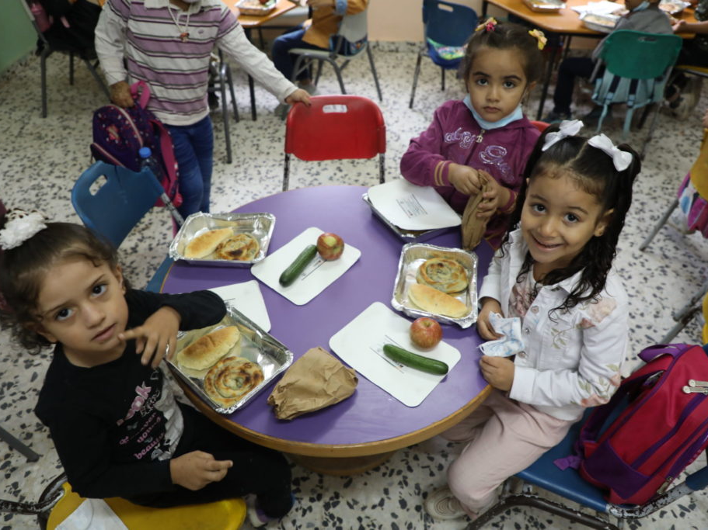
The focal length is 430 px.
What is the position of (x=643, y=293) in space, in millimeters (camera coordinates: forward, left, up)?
(2304, -1542, -153)

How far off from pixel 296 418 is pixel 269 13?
3174 millimetres

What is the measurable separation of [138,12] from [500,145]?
5.10 feet

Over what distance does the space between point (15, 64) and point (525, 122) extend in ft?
16.0

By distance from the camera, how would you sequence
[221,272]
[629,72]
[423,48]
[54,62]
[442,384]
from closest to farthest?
[442,384] → [221,272] → [629,72] → [423,48] → [54,62]

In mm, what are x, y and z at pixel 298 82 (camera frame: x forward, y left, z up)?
(4076, 523, 1726)

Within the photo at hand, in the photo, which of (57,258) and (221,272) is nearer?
(57,258)

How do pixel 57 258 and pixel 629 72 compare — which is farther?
pixel 629 72

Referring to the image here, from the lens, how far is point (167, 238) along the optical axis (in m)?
2.58

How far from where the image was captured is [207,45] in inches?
76.5

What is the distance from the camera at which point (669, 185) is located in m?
3.05

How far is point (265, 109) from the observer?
3.86 metres

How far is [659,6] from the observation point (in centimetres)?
346

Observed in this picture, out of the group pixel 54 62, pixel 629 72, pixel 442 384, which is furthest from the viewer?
pixel 54 62

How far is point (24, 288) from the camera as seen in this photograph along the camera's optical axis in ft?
2.71

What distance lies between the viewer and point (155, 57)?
1.89 metres

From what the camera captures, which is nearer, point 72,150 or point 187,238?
point 187,238

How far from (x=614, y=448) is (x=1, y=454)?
2115 mm

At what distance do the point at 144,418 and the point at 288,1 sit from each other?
11.2 ft

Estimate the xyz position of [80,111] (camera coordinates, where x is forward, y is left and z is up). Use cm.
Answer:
(376, 239, 134)

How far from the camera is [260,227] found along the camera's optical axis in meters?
1.46

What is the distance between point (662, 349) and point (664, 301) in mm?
1427

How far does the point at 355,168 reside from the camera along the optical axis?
320cm
